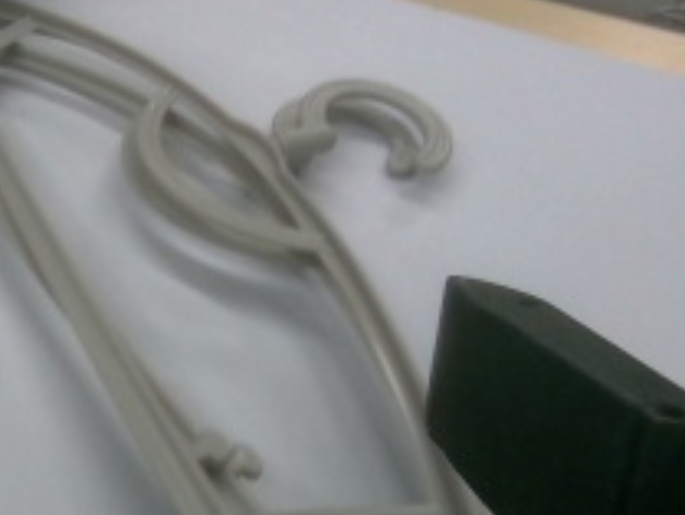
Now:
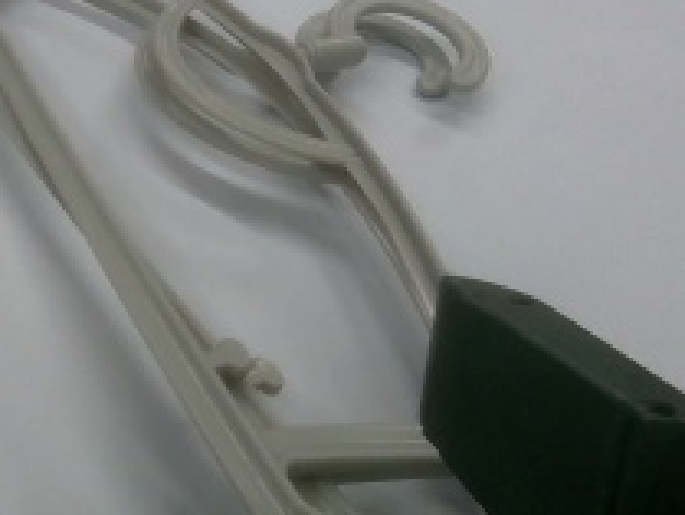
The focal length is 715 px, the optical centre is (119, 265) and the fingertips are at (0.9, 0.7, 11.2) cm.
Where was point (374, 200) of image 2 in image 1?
[344, 286]
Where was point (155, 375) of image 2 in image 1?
[140, 461]
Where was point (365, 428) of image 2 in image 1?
[343, 512]
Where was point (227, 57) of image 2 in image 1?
[206, 146]
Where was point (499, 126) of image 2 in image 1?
[465, 203]
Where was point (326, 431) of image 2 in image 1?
out of view
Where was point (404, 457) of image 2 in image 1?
out of view
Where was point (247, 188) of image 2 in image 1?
[228, 272]
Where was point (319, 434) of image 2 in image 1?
out of view
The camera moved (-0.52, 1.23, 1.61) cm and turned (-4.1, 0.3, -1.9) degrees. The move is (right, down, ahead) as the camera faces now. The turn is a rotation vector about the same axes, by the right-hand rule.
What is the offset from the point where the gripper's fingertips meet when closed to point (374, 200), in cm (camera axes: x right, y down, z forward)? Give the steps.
In image 1: (344, 286)
Lens distortion: small
Without the rotation = (344, 286) rotated by (4.1, -0.3, 1.9) degrees = (340, 242)
Shift in y = 242 - 200 = 42 px
Pixels from centre = 242 - 265 = -23 px
Depth = (focal length * move down - pixels from centre * move ahead) / shift = (715 * 1.23 - (-23) * 1.61) / 42 = (879.45 - (-37.03)) / 42 = 916.48 / 42 = 21.8 cm
Right of the camera = (x - centre x) * depth / focal length = (374 - 119) * 21.8 / 715 = 7.8 cm
Down from the camera = (y - centre y) * depth / focal length = (200 - 265) * 21.8 / 715 = -2.0 cm
Offset = (right, down, depth) - fingertips = (7.8, -2.0, 21.8) - (0.9, 0.7, 11.2) = (6.9, -2.7, 10.6) cm
Between the fingers? no
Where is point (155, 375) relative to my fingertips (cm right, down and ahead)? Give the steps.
In image 1: (140, 461)
Lens distortion: small
Without the rotation = (140, 461) rotated by (4.1, -0.3, 1.9) degrees = (130, 407)
Shift in y = 407 - 375 = 32 px
Pixels from centre = 407 - 265 = 142 px
Depth = (focal length * move down - pixels from centre * move ahead) / shift = (715 * 1.23 - 142 * 1.61) / 32 = (879.45 - 228.62) / 32 = 650.83 / 32 = 20.3 cm
Right of the camera = (x - centre x) * depth / focal length = (155 - 119) * 20.3 / 715 = 1.0 cm
Down from the camera = (y - centre y) * depth / focal length = (375 - 265) * 20.3 / 715 = 3.1 cm
Offset = (right, down, depth) - fingertips = (1.0, 3.1, 20.3) - (0.9, 0.7, 11.2) = (0.1, 2.4, 9.1) cm
Between the fingers? no
